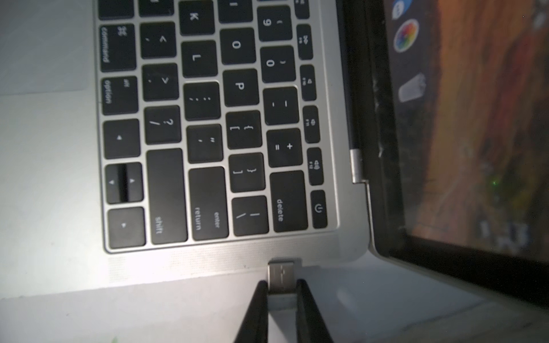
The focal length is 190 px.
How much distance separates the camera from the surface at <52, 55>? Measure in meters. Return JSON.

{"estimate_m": 0.091}

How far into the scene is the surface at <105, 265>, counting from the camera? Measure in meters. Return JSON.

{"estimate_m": 0.086}

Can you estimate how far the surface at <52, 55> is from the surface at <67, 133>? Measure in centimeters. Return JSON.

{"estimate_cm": 3.6}

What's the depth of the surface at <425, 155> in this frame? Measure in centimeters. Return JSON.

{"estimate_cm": 6.9}

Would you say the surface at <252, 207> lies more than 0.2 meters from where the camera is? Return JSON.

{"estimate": false}

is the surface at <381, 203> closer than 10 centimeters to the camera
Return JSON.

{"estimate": true}

